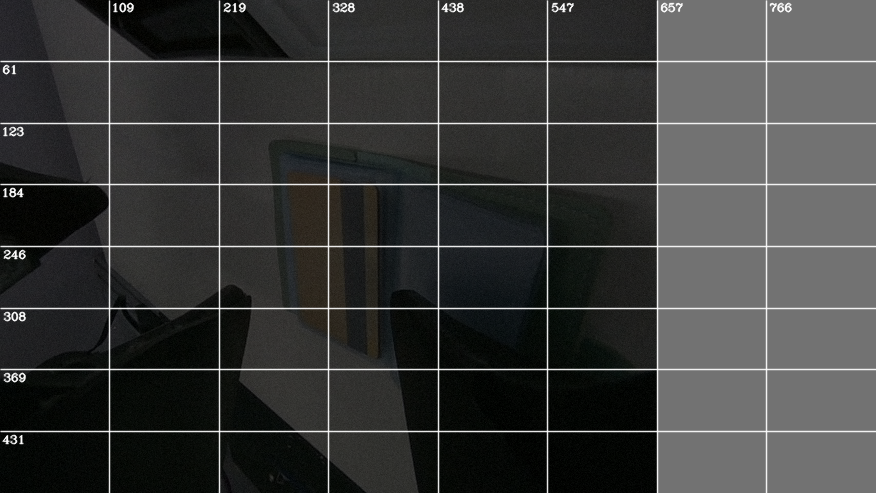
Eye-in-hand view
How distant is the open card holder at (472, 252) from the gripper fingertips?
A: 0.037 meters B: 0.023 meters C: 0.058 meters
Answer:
C
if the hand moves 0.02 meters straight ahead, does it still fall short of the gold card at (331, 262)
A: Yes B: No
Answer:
A
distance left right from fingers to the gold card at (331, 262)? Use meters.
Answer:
Right by 0.005 meters.
